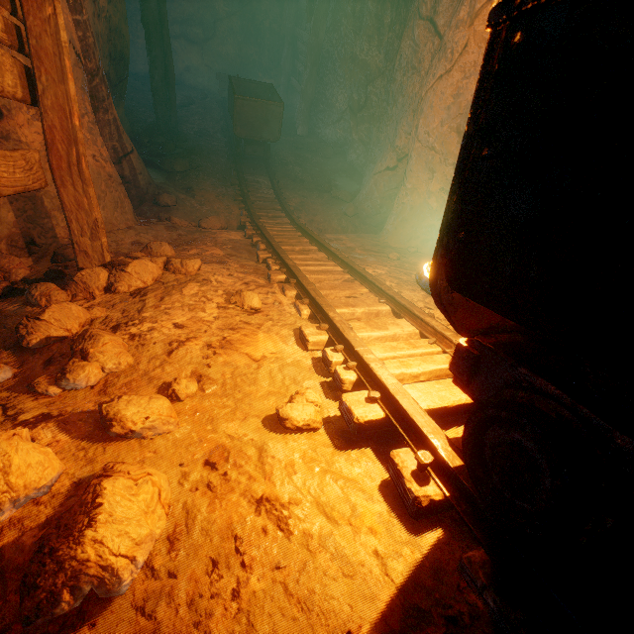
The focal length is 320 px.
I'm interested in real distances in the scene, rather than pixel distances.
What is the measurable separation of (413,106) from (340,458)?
20.5 feet

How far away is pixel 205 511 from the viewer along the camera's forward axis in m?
1.13

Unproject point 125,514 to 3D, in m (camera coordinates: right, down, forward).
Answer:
(-0.58, 0.60, 0.95)

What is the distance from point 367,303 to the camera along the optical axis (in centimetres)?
278

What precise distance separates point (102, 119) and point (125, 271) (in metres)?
3.43

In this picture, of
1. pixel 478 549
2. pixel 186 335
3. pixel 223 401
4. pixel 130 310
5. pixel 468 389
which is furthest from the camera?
pixel 130 310

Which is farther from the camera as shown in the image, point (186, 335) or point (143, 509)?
point (186, 335)

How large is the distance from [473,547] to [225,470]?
3.07ft

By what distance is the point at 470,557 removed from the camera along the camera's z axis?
0.97 meters

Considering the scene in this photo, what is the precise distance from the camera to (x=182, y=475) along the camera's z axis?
1.27 meters

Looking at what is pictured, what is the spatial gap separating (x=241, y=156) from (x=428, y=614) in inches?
324

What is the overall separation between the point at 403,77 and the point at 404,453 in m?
7.13

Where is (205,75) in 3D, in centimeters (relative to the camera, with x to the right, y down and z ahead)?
(-402, -871, 1145)

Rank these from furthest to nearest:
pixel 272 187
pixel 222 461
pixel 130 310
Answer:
pixel 272 187
pixel 130 310
pixel 222 461

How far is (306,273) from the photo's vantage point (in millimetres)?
3365

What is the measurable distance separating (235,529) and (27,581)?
54 centimetres

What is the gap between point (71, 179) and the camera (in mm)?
2383

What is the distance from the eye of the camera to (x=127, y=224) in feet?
13.6

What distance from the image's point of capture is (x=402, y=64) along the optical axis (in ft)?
20.0

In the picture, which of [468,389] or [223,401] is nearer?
[468,389]

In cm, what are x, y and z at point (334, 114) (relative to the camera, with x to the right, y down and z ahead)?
(53, -625, 977)

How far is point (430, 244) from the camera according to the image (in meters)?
5.24

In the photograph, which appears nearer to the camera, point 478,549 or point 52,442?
point 478,549
